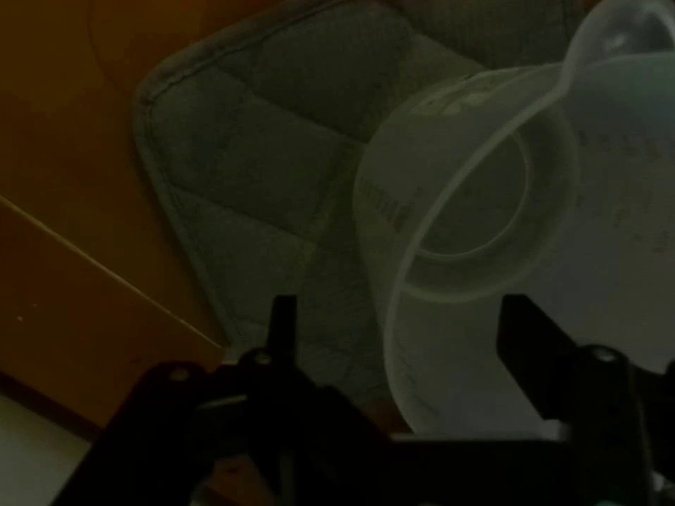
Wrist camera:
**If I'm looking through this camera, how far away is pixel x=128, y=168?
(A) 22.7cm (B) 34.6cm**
(A) 22.7cm

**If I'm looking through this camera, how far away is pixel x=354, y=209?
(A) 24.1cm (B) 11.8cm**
(A) 24.1cm

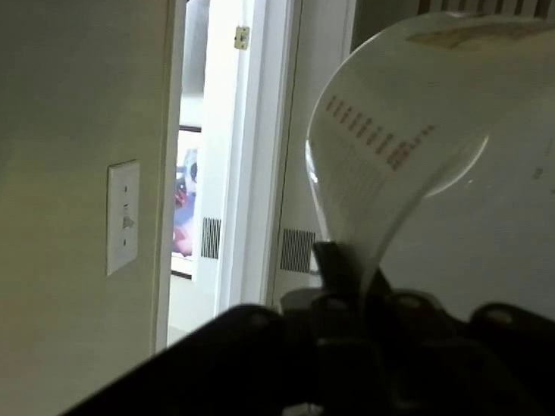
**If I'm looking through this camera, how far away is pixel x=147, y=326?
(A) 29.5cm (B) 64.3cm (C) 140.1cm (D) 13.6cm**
(B) 64.3cm

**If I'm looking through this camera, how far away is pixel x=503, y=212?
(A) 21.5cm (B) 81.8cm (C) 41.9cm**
(A) 21.5cm

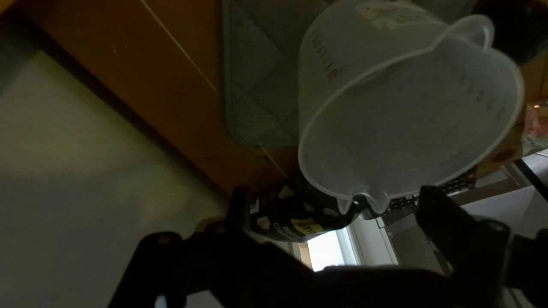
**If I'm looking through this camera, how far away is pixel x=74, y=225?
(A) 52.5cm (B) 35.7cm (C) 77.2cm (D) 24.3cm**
(D) 24.3cm

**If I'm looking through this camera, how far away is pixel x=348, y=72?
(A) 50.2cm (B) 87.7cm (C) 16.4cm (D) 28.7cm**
(C) 16.4cm

